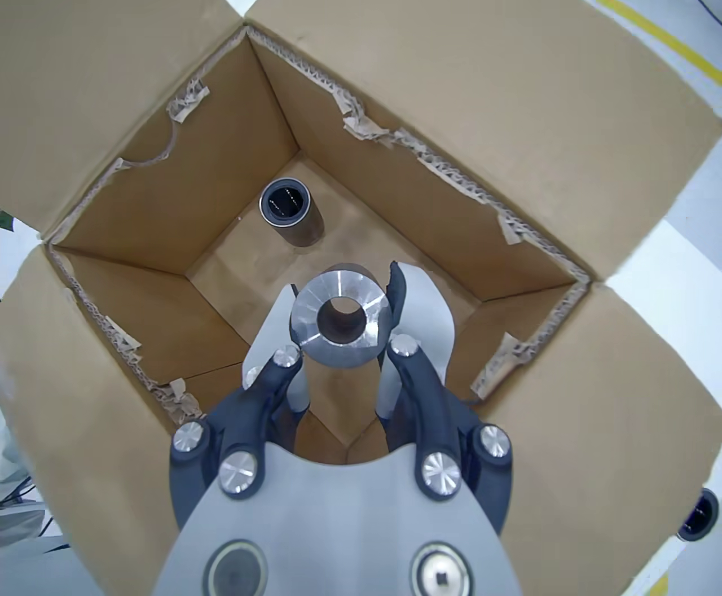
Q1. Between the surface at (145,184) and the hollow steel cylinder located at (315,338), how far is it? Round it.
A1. 22cm

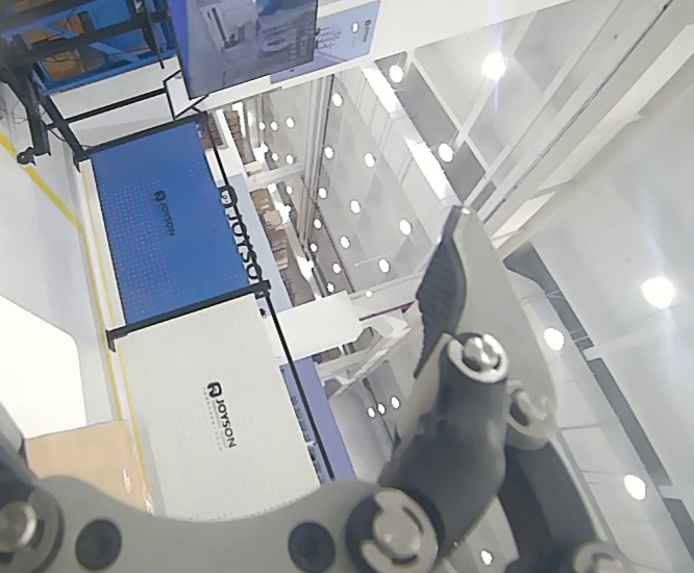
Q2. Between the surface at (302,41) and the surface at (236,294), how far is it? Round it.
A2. 171cm

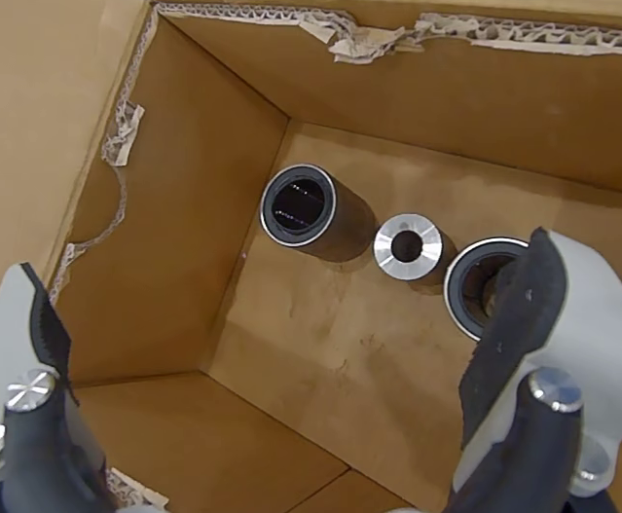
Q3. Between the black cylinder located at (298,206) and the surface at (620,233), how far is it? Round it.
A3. 19cm

